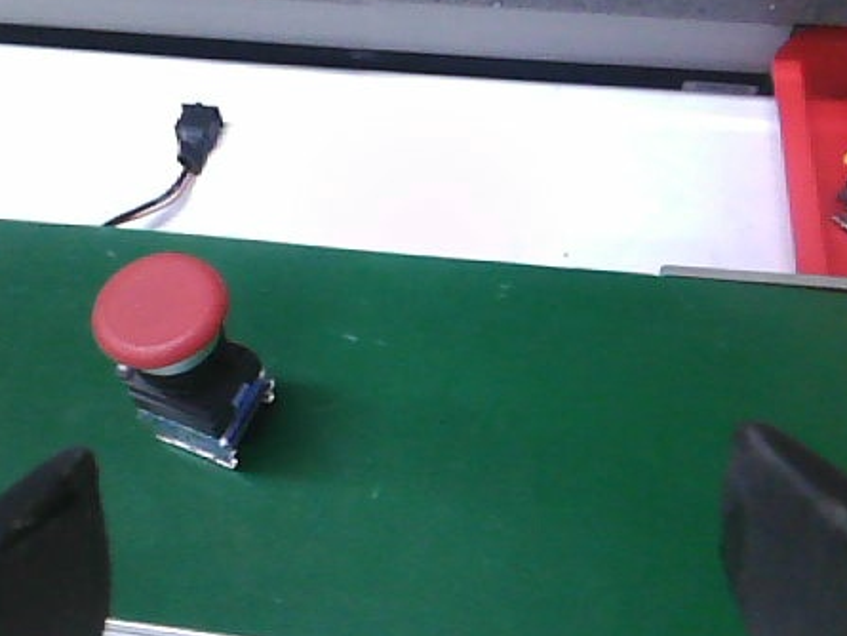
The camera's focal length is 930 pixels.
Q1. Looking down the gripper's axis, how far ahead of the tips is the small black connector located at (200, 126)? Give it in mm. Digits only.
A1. 382

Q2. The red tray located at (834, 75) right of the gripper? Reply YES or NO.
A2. YES

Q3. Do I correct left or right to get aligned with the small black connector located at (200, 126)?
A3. left

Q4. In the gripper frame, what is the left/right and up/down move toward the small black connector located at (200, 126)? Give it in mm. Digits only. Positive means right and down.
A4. -111, 39

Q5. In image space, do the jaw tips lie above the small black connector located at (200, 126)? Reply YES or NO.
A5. NO

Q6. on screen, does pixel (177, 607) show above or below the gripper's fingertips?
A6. below

